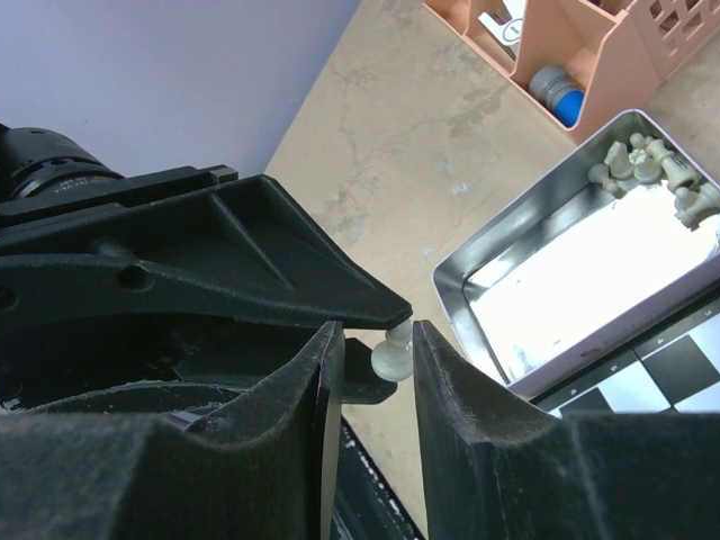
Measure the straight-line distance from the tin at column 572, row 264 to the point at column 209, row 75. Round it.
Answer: 51 cm
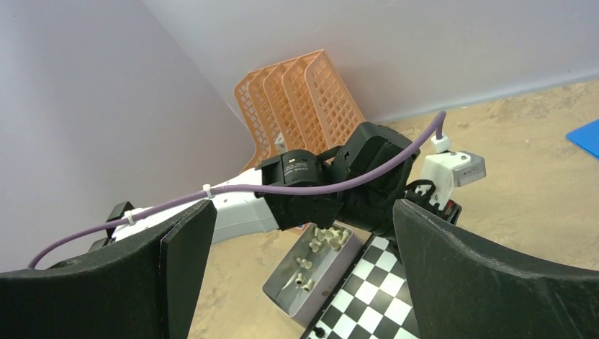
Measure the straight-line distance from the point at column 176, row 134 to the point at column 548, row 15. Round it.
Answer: 93 cm
